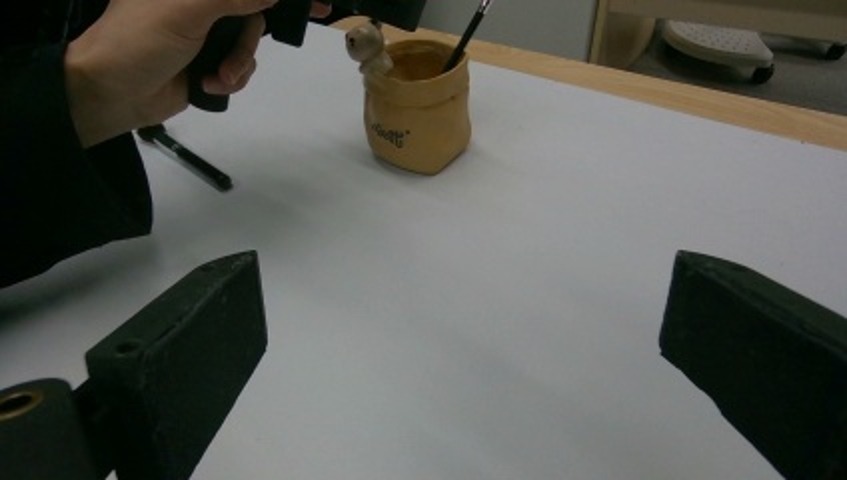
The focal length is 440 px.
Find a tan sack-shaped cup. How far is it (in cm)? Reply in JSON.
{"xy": [414, 111], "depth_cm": 30.0}
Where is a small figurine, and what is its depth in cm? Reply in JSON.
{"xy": [368, 45], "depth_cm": 29.2}
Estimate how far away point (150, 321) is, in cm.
6.4
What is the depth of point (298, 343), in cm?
24.1
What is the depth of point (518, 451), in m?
0.191
